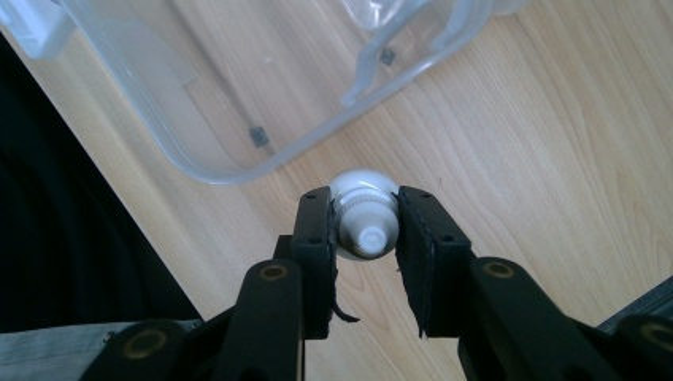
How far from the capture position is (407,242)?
0.302ft

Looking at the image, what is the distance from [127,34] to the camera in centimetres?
26.1

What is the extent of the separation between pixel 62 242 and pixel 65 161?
0.215 feet

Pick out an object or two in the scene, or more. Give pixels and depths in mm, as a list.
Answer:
- small white bottle (364, 219): 93 mm

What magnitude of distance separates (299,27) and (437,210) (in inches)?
9.02

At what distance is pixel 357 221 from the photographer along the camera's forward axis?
0.093 meters

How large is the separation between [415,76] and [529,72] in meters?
0.095

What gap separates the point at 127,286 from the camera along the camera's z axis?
31.7 cm

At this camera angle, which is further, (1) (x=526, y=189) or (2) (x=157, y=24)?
(1) (x=526, y=189)

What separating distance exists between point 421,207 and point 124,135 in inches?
10.16

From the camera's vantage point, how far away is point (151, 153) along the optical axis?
26.6 cm

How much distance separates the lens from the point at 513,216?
0.285 metres

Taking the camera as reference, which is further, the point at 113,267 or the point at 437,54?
the point at 113,267

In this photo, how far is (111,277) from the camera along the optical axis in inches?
11.99

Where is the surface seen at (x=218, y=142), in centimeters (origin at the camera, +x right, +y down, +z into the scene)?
(-9.1, -3.7, 26.8)

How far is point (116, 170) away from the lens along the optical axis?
264 millimetres

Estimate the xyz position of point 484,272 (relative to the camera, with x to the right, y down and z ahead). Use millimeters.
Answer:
(29, 16, 68)

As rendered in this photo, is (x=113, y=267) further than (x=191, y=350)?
Yes
